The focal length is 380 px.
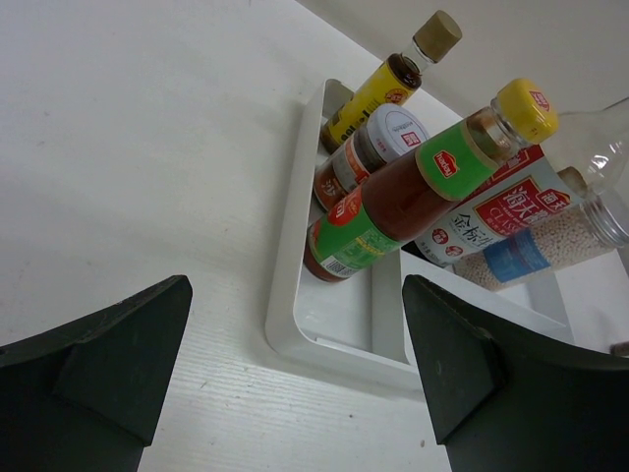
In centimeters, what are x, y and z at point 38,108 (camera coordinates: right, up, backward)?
(-17.8, 8.8, -25.1)

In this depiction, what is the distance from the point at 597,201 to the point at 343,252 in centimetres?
21.7

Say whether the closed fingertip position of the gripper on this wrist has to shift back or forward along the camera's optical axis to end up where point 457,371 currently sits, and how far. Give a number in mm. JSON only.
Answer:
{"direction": "back", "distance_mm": 55}

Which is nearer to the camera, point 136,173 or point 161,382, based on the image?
point 161,382

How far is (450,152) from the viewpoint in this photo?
21.0cm

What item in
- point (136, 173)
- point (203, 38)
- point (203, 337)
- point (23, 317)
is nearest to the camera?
point (23, 317)

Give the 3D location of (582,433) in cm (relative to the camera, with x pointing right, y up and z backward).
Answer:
(4.0, -2.8, -5.5)

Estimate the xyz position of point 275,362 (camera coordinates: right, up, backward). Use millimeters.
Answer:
(-22, -83, -262)

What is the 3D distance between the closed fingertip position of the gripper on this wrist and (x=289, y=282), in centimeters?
11.0

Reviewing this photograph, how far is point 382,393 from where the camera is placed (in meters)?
0.298

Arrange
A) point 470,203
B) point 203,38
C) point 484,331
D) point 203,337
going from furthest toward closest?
point 203,38 → point 470,203 → point 203,337 → point 484,331

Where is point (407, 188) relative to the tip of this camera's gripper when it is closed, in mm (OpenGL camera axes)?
(65, 48, -80)

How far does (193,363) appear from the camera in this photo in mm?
234

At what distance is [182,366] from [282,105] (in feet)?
0.881

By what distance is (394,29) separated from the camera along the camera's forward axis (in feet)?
1.788

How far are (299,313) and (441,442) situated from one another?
0.187 meters

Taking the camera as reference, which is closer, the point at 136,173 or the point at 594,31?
the point at 136,173

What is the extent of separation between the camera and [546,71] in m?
0.565

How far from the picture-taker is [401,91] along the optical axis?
12.64 inches

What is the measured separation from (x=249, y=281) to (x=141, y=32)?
0.238 metres

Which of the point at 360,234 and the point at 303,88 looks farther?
the point at 303,88

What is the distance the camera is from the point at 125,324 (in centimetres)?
9.9

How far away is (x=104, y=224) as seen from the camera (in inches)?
9.52

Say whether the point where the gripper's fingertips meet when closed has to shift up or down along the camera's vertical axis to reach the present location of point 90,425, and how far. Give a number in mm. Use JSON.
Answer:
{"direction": "down", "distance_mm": 24}

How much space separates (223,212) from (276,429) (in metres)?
0.156

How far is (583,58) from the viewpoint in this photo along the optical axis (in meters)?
0.542

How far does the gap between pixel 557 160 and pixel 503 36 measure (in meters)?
0.370
